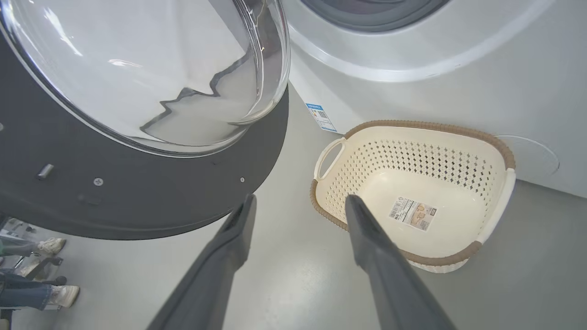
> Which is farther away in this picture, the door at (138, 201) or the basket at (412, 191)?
The basket.
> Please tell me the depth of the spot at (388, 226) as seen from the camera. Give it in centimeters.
44.0 cm.
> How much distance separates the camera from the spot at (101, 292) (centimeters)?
77.1 cm.
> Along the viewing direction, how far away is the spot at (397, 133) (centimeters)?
42.6 cm.
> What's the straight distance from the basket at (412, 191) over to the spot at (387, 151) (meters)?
0.096 m.
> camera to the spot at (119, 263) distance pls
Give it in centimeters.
81.5 cm.
